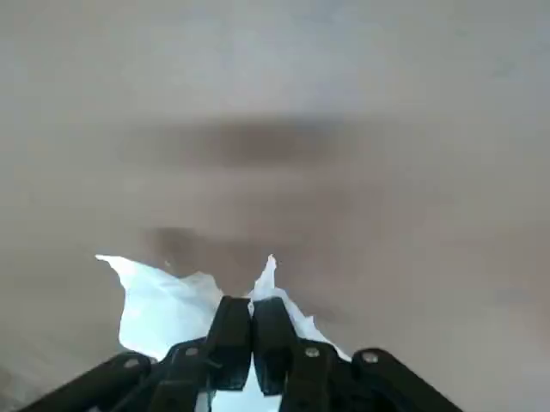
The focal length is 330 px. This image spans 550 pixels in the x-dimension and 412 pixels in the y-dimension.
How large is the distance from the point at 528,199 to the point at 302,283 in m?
0.181

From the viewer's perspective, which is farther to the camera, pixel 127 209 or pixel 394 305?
pixel 394 305

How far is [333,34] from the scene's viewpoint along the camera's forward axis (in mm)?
208

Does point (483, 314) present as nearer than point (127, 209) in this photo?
No

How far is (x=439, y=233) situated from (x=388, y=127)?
9.3cm

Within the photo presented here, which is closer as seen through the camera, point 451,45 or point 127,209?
point 451,45

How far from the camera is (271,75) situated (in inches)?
8.44

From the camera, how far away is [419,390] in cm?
8.5

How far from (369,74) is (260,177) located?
99mm

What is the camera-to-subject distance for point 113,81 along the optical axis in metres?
0.213

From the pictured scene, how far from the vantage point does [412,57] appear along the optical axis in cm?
21.3

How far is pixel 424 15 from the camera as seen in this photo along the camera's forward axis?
20.5cm

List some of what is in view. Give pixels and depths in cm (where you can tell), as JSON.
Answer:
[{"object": "tissue", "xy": [159, 304]}, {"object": "desk", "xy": [344, 129], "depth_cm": 22.7}]

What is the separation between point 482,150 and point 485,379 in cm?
21.4

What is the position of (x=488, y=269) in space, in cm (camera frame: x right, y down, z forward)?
(16.9, 4.9, 26.5)

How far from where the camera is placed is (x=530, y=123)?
0.228 m

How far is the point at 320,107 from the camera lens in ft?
0.727

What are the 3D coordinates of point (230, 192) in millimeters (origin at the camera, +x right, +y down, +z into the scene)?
(-34, -12, 239)
